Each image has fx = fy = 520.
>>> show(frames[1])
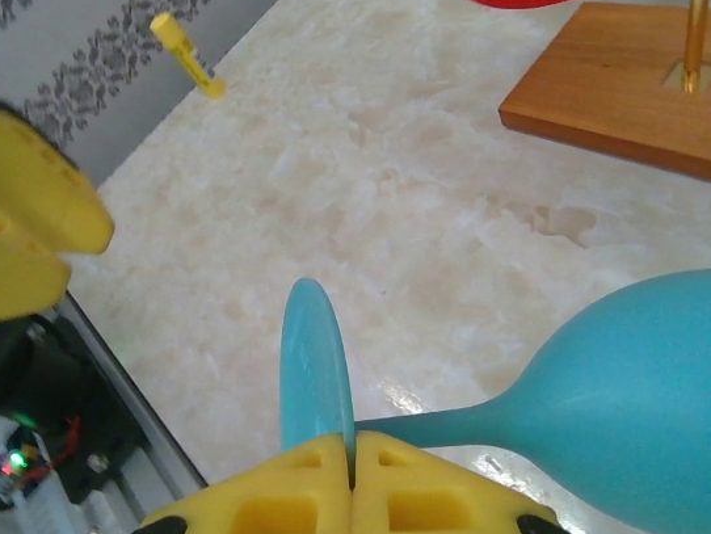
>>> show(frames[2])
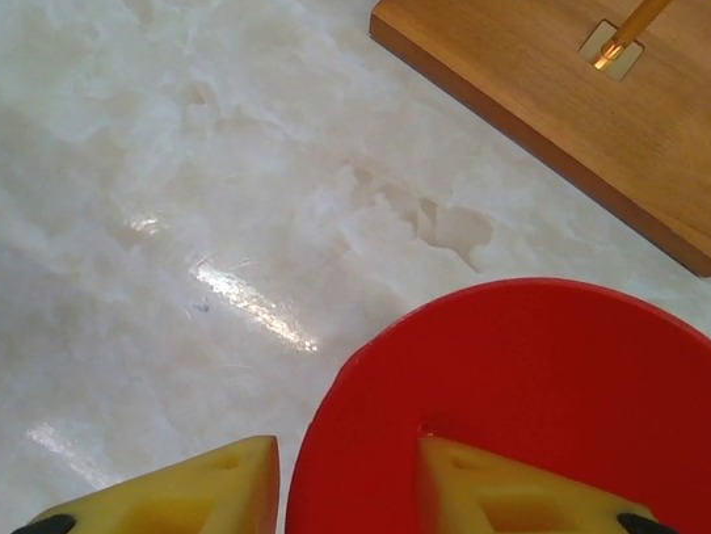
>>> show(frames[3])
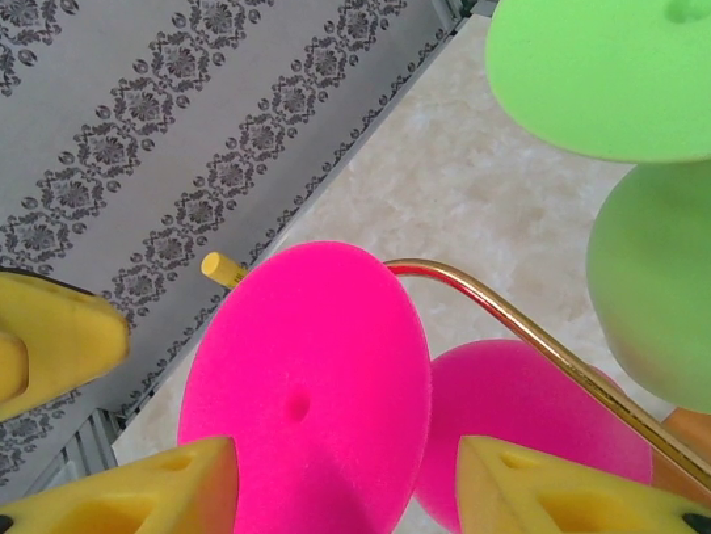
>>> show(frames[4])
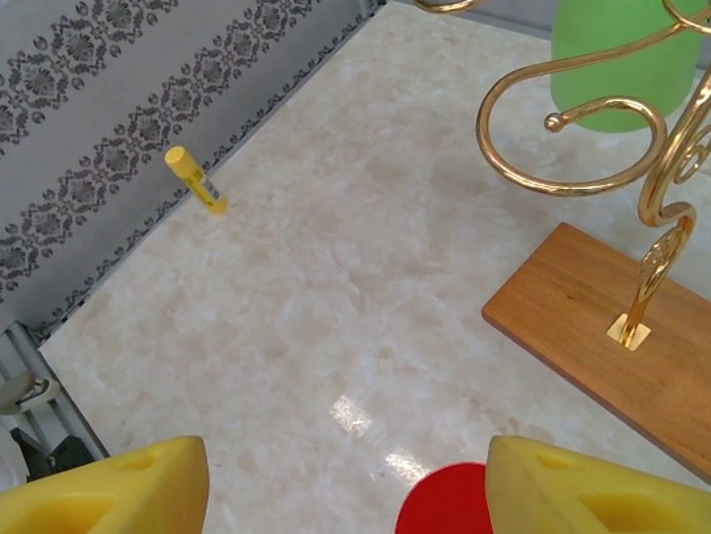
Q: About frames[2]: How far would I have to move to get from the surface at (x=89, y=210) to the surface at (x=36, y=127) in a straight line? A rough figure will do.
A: Looks like 54 millimetres.
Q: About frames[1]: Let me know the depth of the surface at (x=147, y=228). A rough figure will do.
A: Estimated at 533 millimetres.
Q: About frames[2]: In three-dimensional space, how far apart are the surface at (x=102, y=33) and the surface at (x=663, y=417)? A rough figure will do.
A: roughly 299 millimetres
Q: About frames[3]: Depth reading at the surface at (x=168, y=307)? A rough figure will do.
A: Its depth is about 681 millimetres.
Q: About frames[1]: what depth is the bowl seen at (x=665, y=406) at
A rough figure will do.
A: Maybe 122 millimetres.
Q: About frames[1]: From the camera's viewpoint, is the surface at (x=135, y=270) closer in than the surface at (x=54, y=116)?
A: Yes.
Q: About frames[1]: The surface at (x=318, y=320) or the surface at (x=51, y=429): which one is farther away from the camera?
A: The surface at (x=51, y=429) is more distant.
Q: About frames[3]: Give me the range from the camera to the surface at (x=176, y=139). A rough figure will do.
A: Looks like 571 millimetres.
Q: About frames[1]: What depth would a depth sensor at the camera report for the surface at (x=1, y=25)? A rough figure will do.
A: Maybe 560 millimetres.
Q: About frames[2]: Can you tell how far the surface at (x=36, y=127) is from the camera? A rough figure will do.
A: The depth is 257 millimetres.
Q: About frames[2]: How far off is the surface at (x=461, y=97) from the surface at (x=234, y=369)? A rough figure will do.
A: Somewhere around 177 millimetres.
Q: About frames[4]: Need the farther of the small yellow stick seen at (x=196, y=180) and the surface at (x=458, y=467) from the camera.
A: The small yellow stick seen at (x=196, y=180) lies farther out.
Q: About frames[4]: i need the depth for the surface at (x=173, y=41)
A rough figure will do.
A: 652 millimetres, roughly.
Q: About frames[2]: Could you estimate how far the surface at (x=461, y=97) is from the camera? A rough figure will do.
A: 266 millimetres from the camera.
